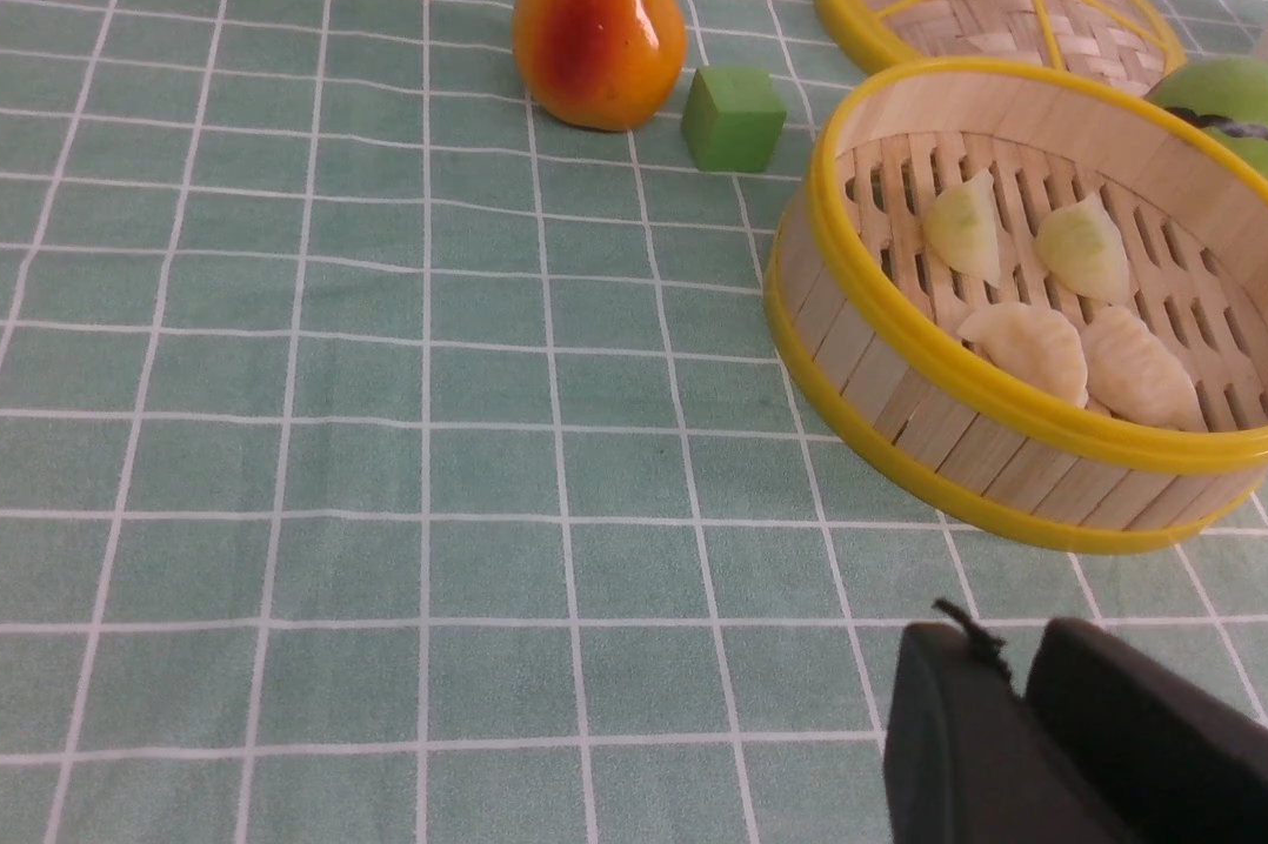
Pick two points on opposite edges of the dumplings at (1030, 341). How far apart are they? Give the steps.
Actual size ≈ 4.6 cm
Edge pixels: (972, 313), (1087, 370)
Size in the image = sqrt((1087 - 972)^2 + (370 - 313)^2) = 128 px
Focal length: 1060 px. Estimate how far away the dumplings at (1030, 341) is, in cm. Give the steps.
Depth = focal length * actual size / size in the image = 1060 * 4.6 / 128 = 38.1 cm
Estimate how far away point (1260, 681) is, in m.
0.388
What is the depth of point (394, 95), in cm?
50.3
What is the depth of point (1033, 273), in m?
0.444
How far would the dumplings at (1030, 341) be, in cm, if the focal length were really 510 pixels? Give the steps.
Depth = focal length * actual size / size in the image = 510 * 4.6 / 128 = 18.3 cm
